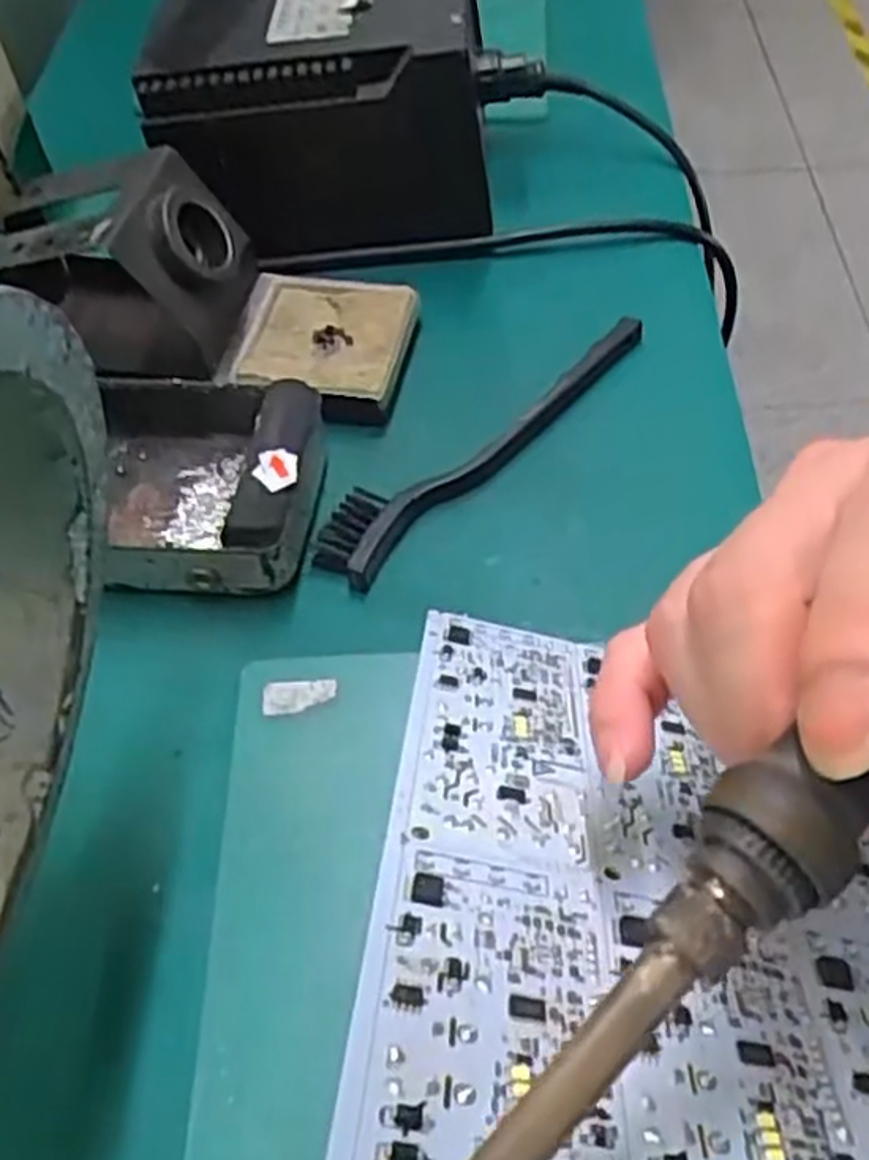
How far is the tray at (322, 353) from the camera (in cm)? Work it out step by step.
Edges: (245, 313), (406, 363)
Actual size across the view ~ 7.0 cm
Size in the image = sqrt((406 - 245)**2 + (363 - 313)**2) = 169 px
Focal length ~ 990 px
Depth = focal length * actual size / size in the image = 990 * 7.0 / 169 = 41.0 cm
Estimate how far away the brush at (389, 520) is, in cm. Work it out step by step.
Edges: (341, 574), (625, 318)
Actual size across the view ~ 14.6 cm
Size in the image = sqrt((625 - 341)**2 + (574 - 318)**2) = 382 px
Depth = focal length * actual size / size in the image = 990 * 14.6 / 382 = 37.8 cm
